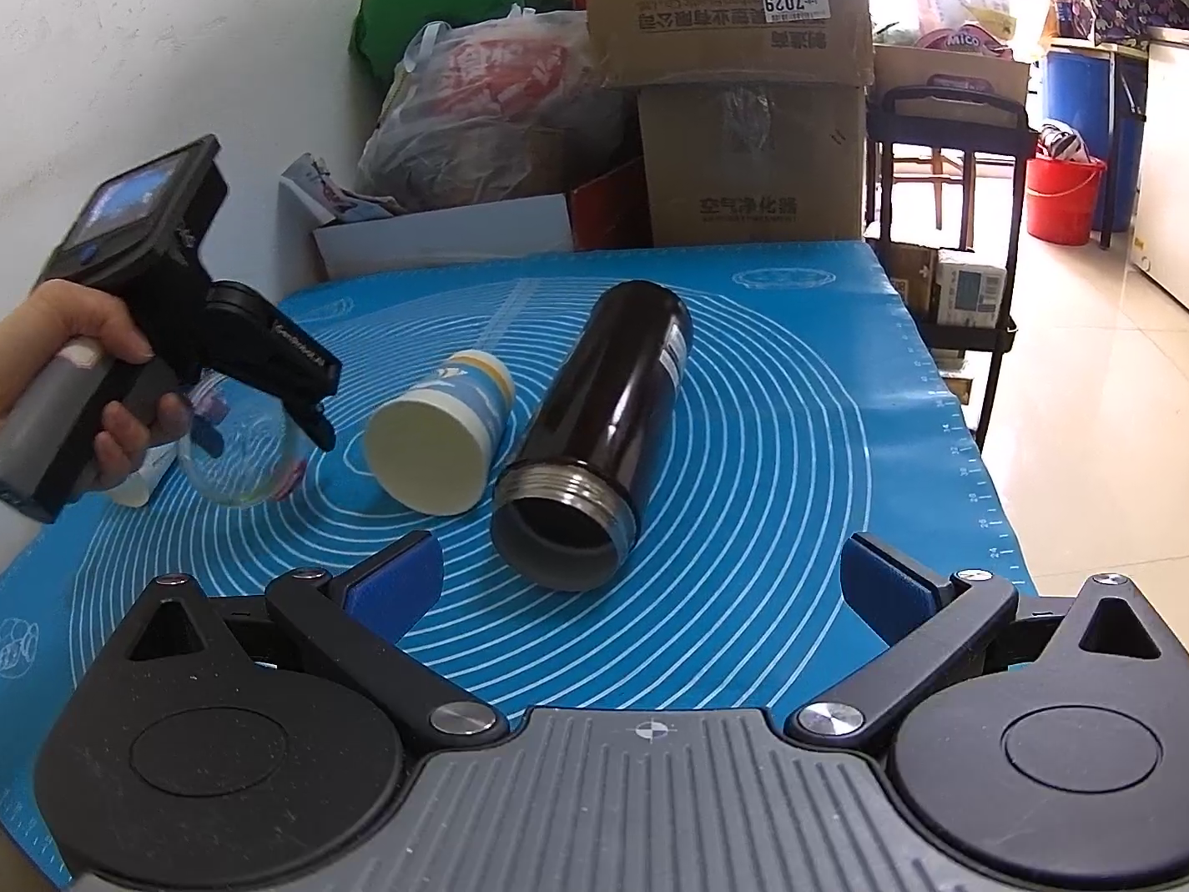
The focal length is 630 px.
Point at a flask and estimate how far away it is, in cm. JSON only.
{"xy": [601, 434], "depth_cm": 26.2}
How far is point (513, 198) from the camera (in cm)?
66.3
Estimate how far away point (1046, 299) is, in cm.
151.7
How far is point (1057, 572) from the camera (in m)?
0.768
